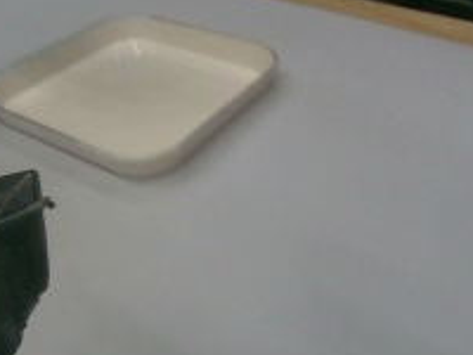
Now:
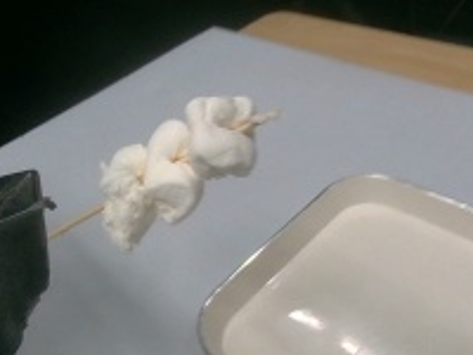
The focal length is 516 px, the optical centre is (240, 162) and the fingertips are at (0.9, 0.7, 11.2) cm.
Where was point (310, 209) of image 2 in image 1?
[85, 35]
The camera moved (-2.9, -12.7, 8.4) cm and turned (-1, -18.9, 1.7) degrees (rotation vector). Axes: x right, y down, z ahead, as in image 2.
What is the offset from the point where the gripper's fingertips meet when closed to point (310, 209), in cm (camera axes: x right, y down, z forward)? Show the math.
Same point in image 1: (85, 35)
Lens distortion: small
Corrected for the turn = (85, 35) rotated by (1, 18.9, -1.7) degrees = (256, 33)
Parallax in y = 33 - 209 = -176 px
Pixels from centre = 33 - 162 = -129 px
Depth = (focal length * move down - pixels from centre * move ahead) / parallax = (516 * (-12.7) - (-129) * 8.4) / (-176) = (-6553.2 - (-1083.6)) / (-176) = -5469.6 / (-176) = 31.1 cm
Right of the camera = (x - centre x) * depth / focal length = (310 - 240) * 31.1 / 516 = 4.2 cm
Down from the camera = (y - centre y) * depth / focal length = (209 - 162) * 31.1 / 516 = 2.8 cm
From the fingertips = (right, down, depth) - fingertips = (4.2, 2.8, 31.1) - (0.9, 0.7, 11.2) = (3.3, 2.1, 19.9) cm
Is that point where the fingertips would close? no
